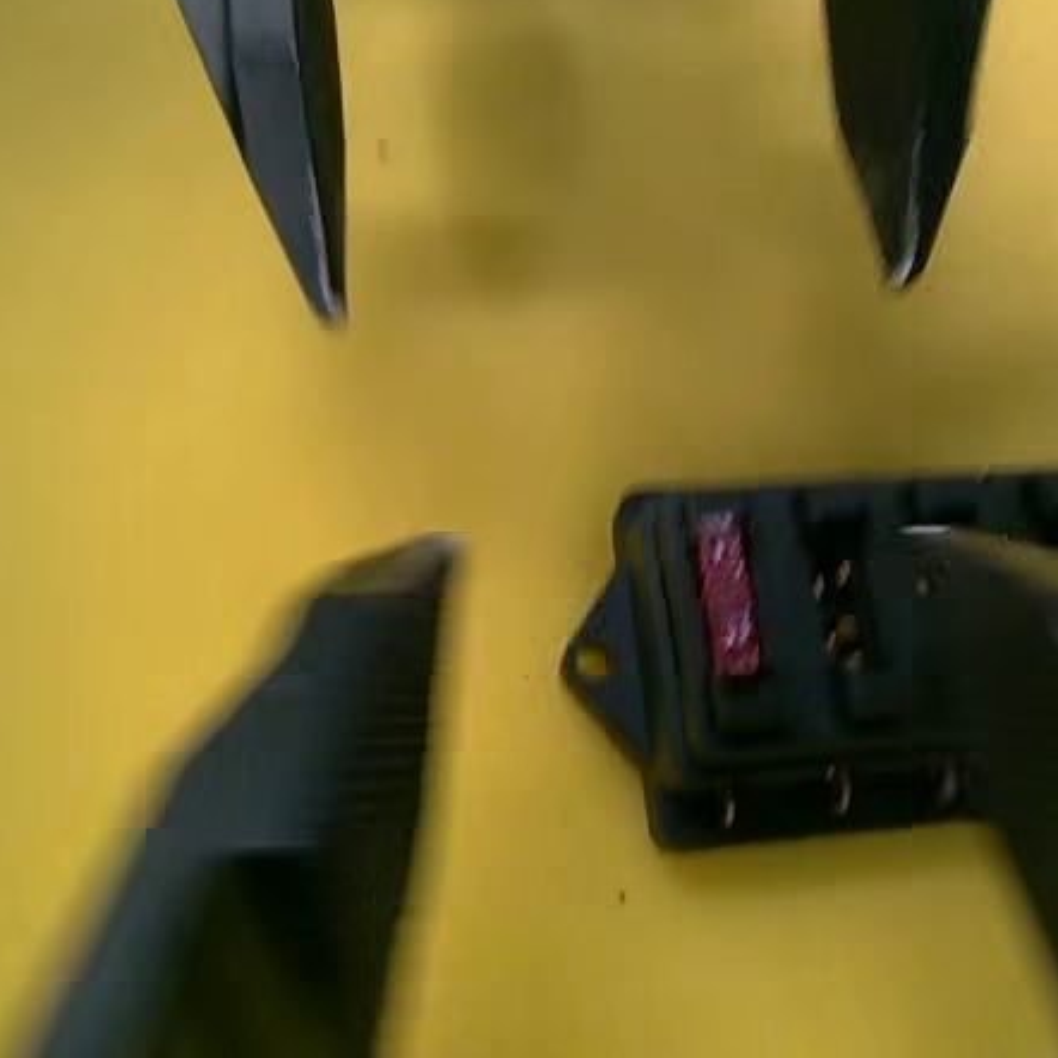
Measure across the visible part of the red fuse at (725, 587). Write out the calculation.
Real size ~ 2.3 cm
Opposite edges: (714, 513), (739, 678)
Apparent size = sqrt((739 - 714)**2 + (678 - 513)**2) = 167 px
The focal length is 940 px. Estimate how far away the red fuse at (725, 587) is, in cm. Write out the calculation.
Depth = focal length * real size / apparent size = 940 * 2.3 / 167 = 12.9 cm
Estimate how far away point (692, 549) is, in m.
0.127
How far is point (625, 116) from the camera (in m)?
0.177
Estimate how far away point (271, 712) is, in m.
0.068
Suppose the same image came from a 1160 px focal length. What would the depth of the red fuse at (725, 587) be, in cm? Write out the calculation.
Depth = focal length * real size / apparent size = 1160 * 2.3 / 167 = 16.0 cm
